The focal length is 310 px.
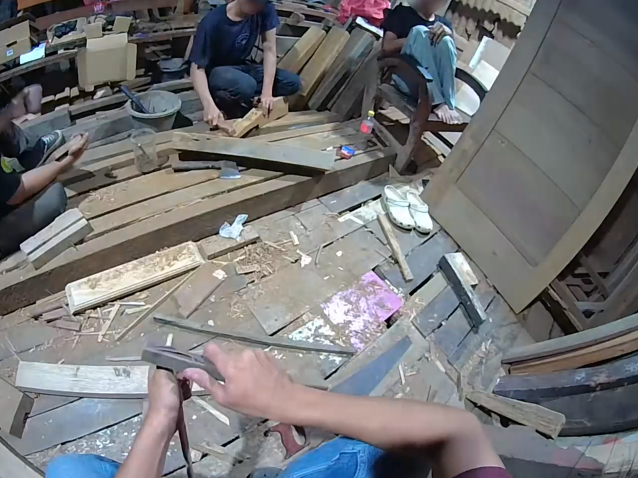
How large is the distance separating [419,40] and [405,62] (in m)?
0.195

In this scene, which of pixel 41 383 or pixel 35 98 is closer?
pixel 41 383

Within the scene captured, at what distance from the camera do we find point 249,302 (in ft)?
3.070

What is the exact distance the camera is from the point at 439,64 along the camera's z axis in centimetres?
128.2

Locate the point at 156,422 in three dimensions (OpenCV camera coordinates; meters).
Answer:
(-0.191, 0.231, 0.292)

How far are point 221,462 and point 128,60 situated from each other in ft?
6.070

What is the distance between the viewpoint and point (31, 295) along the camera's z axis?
2.082 feet

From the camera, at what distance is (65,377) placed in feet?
1.808

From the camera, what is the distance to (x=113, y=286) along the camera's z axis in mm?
778

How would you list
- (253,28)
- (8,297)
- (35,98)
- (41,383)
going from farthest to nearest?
1. (253,28)
2. (35,98)
3. (8,297)
4. (41,383)

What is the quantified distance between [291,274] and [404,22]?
1542 millimetres

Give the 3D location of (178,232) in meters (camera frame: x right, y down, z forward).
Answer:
(-0.476, -0.019, 0.976)

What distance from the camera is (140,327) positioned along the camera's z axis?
2.521ft

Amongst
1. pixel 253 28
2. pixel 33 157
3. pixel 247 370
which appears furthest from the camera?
pixel 253 28

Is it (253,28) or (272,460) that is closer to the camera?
(272,460)

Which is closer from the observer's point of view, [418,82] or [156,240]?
[156,240]

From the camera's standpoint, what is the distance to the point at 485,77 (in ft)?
5.445

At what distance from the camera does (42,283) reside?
654 mm

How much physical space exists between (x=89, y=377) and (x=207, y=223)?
25.68 inches

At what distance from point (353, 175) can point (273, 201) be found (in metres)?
0.472

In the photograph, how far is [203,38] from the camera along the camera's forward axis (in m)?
1.175

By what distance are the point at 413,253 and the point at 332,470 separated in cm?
102.5

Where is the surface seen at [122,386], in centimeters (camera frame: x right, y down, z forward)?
(-49.0, 39.3, 60.8)
